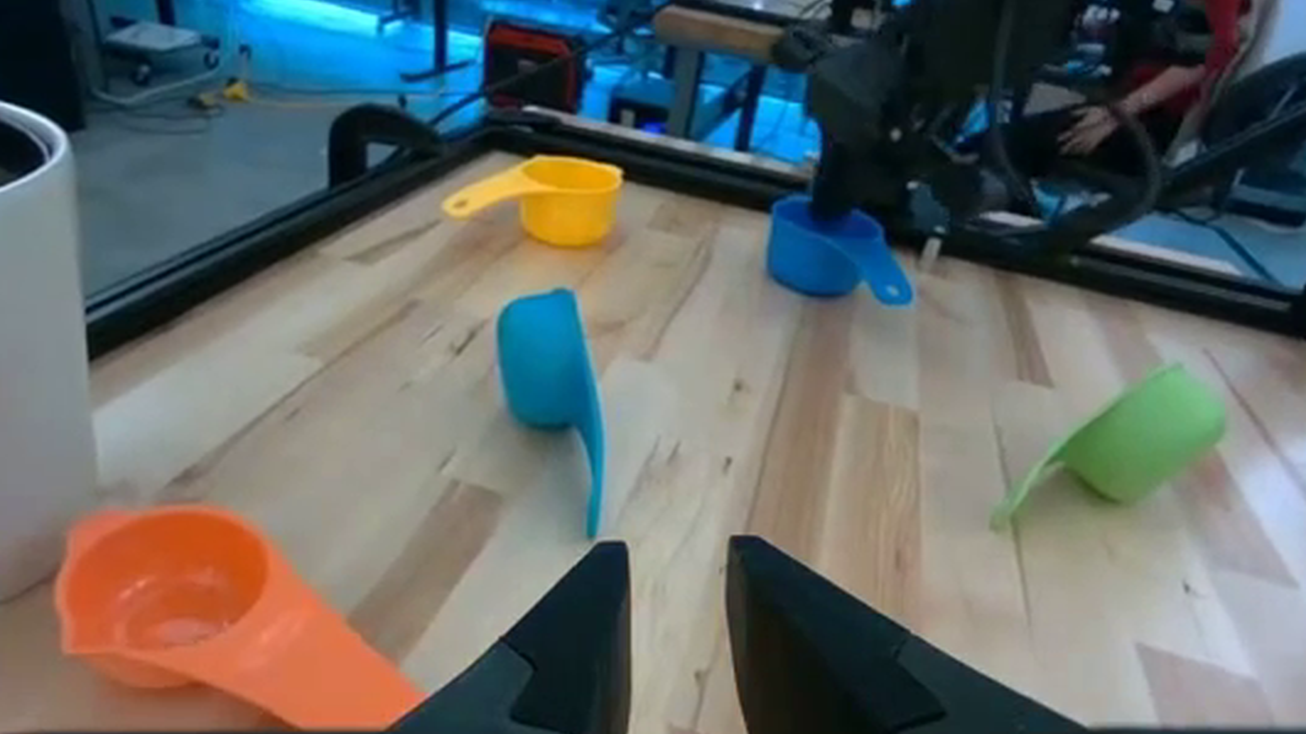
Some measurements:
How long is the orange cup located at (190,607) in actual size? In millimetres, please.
Maybe 96 mm.
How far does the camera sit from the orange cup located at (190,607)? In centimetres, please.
Depth: 26.6 cm.
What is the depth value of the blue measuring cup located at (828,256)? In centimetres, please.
Looks like 56.1 cm.
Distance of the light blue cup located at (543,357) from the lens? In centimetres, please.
36.3 cm.
